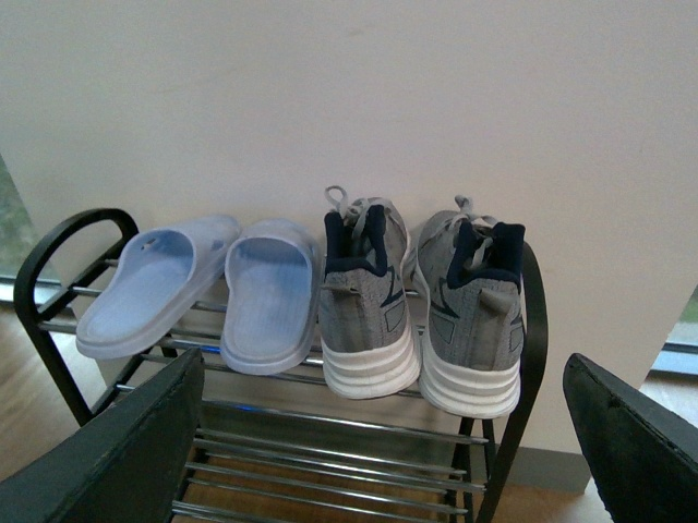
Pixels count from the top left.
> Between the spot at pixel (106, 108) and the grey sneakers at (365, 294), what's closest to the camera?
the grey sneakers at (365, 294)
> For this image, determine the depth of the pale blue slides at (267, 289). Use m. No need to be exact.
0.45 m
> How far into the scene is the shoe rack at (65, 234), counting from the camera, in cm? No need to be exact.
44 cm
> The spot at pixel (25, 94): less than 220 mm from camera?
no
